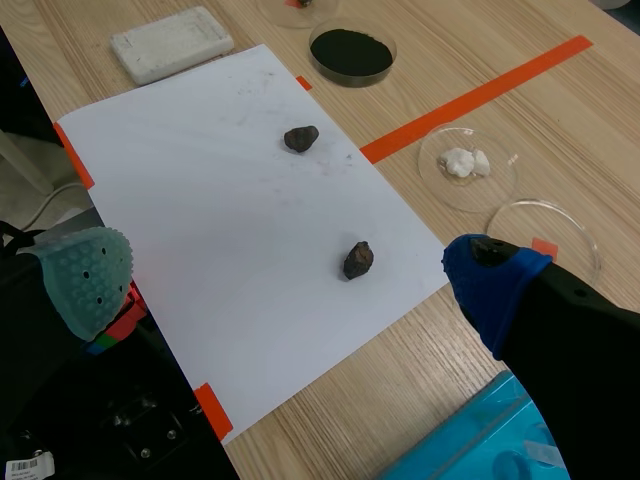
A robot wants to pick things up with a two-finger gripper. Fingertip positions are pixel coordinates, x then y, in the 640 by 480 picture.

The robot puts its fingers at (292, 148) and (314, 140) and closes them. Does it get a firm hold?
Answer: No

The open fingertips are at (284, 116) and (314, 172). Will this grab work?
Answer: Yes

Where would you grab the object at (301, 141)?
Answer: [[273, 134], [326, 151]]

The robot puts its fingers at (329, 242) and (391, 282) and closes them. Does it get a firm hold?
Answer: Yes

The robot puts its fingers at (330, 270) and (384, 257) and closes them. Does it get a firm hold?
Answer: Yes

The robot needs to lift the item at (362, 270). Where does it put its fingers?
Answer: [[333, 253], [383, 272]]

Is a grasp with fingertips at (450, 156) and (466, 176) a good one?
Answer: No

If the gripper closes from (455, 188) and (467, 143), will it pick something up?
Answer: Yes

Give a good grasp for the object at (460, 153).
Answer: [[418, 165], [508, 163]]

